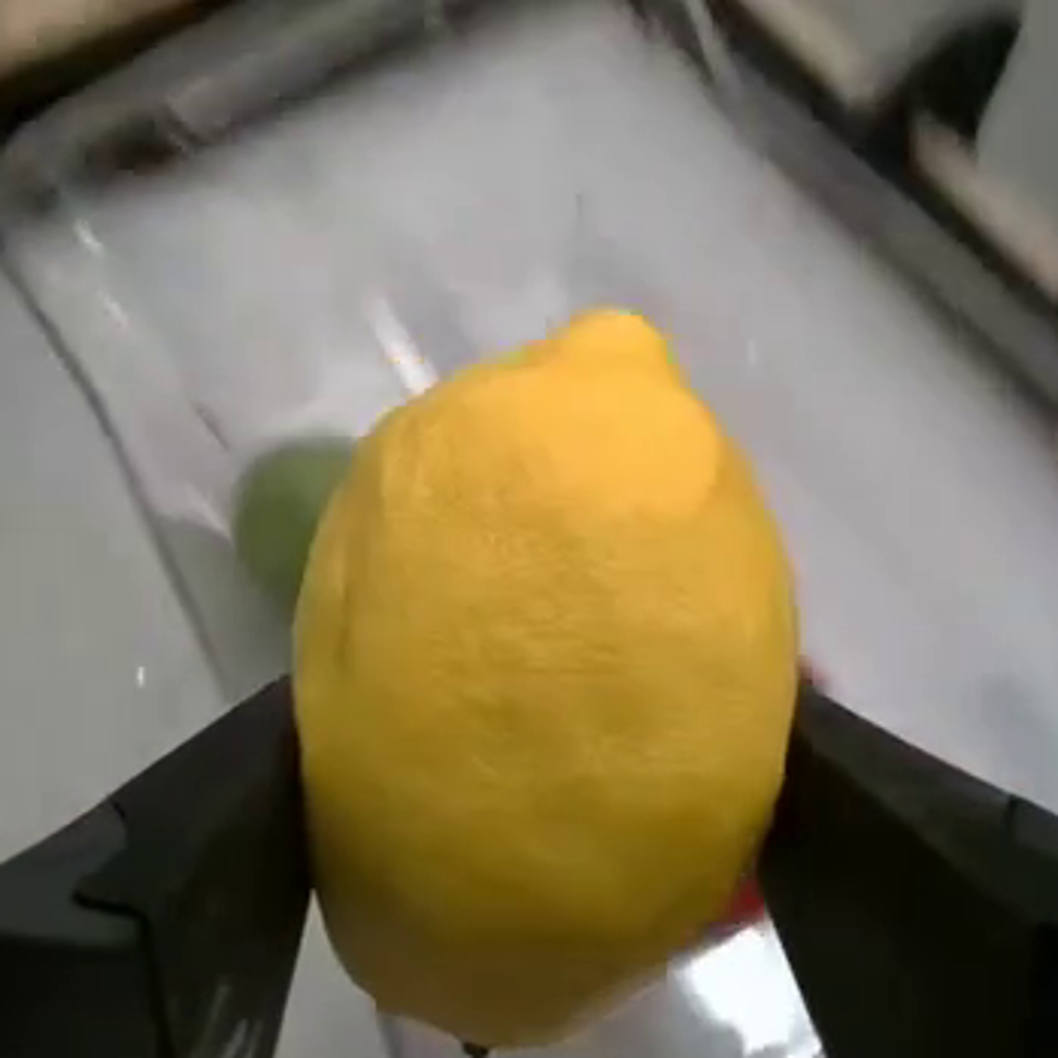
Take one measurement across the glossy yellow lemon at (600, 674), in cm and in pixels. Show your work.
Real span ≈ 4.5 cm
Opposite edges: (296, 708), (799, 652)
Span in the image = √((799 − 296)² + (708 − 652)²) = 506 px
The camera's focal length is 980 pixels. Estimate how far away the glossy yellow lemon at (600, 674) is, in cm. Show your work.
Depth = focal length × real span / span in the image = 980 × 4.5 / 506 = 8.7 cm
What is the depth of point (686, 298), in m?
0.318
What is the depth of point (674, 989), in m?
0.228
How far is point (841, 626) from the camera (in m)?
0.261
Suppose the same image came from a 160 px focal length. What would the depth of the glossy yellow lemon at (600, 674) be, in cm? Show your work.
Depth = focal length × real span / span in the image = 160 × 4.5 / 506 = 1.4 cm
